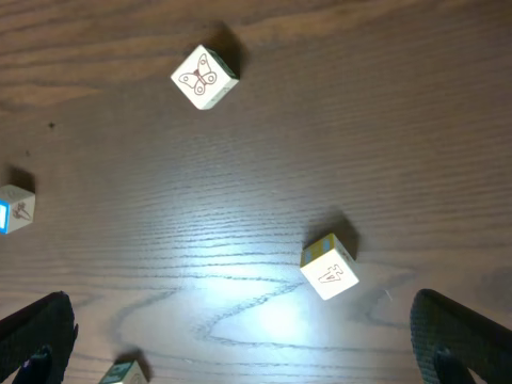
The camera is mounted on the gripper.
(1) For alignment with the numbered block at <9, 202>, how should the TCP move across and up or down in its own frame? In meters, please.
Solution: Left by 0.192 m and down by 0.057 m
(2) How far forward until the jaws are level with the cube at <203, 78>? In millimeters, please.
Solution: Approximately 164 mm
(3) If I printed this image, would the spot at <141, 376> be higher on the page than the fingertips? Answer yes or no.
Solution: No
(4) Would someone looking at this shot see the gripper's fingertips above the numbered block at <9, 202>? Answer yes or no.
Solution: No
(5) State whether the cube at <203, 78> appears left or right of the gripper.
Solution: Left
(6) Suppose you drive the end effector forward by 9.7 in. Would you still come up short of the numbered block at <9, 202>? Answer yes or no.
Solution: No
